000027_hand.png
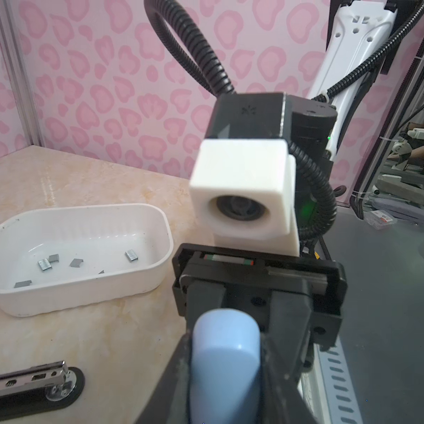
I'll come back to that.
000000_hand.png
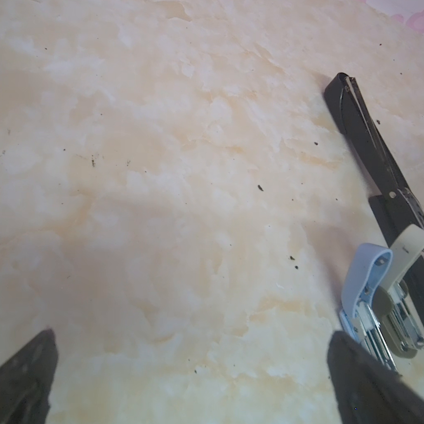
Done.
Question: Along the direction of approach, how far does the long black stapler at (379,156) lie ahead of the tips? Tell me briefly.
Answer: Something like 8.2 inches.

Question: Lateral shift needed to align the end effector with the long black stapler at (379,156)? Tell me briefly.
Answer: About 7.9 inches to the right, I think.

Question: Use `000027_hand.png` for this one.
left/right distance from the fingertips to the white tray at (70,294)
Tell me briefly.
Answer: Around 7.9 inches to the left.

